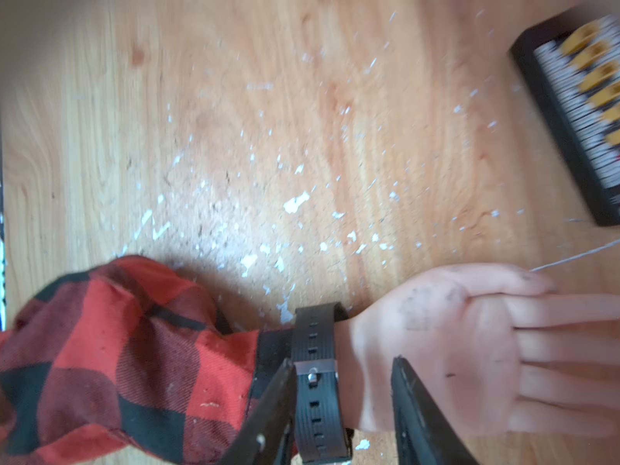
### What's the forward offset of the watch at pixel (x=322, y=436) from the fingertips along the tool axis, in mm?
Roughly 9 mm

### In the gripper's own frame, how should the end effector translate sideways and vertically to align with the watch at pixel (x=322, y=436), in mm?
11 mm left and 56 mm down

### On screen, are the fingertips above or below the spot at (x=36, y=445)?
Above

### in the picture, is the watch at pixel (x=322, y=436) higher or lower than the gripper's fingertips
Lower

